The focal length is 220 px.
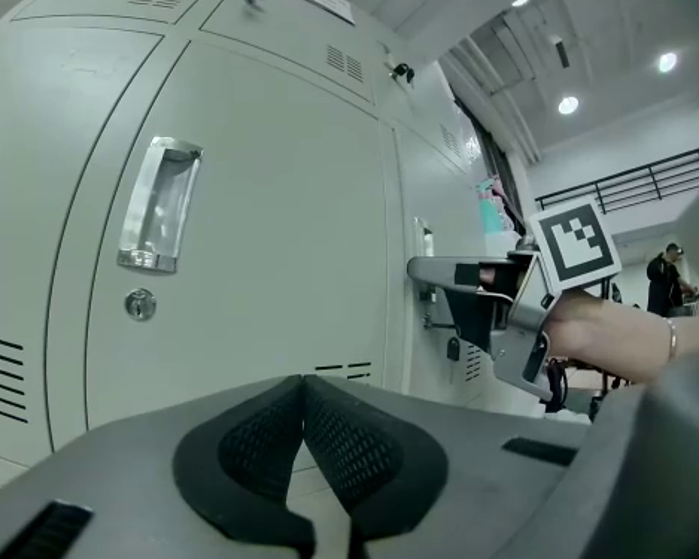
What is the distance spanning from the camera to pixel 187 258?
13.6cm

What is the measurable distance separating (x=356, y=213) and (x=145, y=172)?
0.205 meters

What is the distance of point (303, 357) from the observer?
0.187 m

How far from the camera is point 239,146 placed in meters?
0.166

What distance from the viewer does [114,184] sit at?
101 millimetres

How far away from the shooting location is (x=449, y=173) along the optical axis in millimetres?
417

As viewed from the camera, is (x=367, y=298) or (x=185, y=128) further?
(x=367, y=298)

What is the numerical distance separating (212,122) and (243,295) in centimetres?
16.1

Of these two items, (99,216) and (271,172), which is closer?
(99,216)

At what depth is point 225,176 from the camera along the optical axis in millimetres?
158

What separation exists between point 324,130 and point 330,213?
0.351ft

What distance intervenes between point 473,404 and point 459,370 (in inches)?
4.14

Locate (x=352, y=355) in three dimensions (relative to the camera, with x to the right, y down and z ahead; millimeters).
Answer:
(4, 75, 220)

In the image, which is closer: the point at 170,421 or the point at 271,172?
the point at 170,421

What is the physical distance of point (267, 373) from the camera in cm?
16.6

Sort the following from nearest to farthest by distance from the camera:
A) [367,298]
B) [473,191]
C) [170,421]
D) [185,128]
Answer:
[170,421]
[185,128]
[367,298]
[473,191]

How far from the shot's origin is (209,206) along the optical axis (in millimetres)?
148

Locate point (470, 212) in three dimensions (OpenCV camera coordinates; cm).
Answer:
(25.7, -13.6, 45.1)

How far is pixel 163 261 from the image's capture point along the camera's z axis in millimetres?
125

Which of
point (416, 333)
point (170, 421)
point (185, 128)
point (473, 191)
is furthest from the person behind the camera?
point (473, 191)

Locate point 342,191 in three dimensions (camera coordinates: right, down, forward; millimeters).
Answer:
(-6, -95, 233)

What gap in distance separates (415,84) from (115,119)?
0.576 meters

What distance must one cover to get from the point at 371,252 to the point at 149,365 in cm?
22.9
